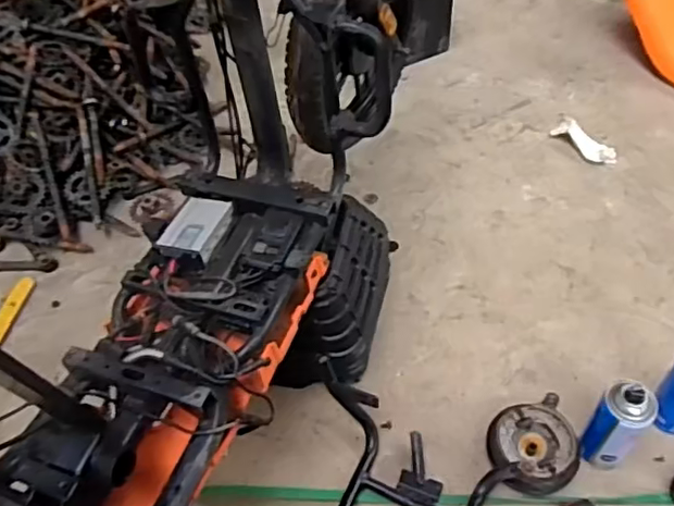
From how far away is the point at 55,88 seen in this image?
1.29m

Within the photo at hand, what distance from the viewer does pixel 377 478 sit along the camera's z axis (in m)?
0.90

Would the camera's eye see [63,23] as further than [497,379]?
Yes

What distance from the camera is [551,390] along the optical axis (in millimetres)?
992

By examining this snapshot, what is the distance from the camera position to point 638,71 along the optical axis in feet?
4.72

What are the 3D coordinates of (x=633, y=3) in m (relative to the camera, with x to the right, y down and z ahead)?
(0.637, -0.534, 1.376)

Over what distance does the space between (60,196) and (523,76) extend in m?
1.01

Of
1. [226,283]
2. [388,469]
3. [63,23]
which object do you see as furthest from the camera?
[63,23]

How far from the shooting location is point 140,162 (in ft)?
4.17

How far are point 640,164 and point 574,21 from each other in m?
0.51

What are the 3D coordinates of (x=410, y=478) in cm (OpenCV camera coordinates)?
(10.4, 32.0, 90.4)

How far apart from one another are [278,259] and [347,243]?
147 mm

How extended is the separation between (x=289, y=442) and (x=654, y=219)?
78.2 centimetres

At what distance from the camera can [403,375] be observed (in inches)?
40.01

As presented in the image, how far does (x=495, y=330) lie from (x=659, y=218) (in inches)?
16.45

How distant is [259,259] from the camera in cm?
81.7

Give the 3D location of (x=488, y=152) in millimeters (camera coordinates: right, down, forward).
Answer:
(312, -205, 1318)

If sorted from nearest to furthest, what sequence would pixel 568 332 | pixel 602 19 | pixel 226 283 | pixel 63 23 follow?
pixel 226 283 → pixel 568 332 → pixel 63 23 → pixel 602 19

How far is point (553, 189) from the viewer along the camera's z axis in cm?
124.2

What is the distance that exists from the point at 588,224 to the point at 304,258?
628 mm

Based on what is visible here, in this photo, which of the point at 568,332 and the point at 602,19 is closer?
the point at 568,332

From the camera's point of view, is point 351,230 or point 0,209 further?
point 0,209

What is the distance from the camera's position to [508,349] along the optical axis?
102.4cm
